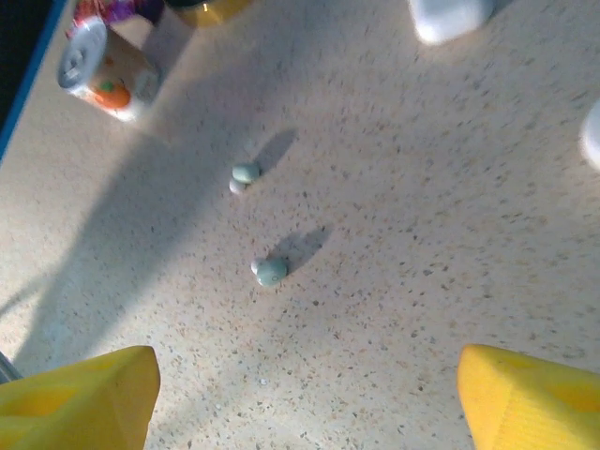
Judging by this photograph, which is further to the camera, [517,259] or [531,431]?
[517,259]

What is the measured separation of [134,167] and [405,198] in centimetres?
27.3

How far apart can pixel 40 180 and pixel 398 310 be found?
1.543 ft

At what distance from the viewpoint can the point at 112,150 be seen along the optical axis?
0.39m

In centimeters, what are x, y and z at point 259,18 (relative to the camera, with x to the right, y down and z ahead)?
(-3.7, -18.7, 32.3)

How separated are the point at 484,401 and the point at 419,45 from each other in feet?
0.74

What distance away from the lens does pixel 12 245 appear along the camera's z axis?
0.45 metres

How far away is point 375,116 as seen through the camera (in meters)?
0.24

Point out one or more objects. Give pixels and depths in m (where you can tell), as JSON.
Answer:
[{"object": "table", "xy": [450, 235], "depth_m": 0.202}, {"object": "small can", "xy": [104, 70], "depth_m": 0.330}, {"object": "white case", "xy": [450, 14]}]

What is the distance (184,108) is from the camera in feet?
1.14

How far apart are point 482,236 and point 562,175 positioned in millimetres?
48

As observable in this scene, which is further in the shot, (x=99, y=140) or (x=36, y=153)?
(x=36, y=153)

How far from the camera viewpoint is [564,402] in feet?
0.22

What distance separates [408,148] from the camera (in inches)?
8.88

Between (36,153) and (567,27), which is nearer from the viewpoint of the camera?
(567,27)

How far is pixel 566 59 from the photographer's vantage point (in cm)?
19.3

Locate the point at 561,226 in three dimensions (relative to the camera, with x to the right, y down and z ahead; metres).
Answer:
(0.127, -0.001, 0.177)

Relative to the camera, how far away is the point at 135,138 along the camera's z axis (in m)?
0.37
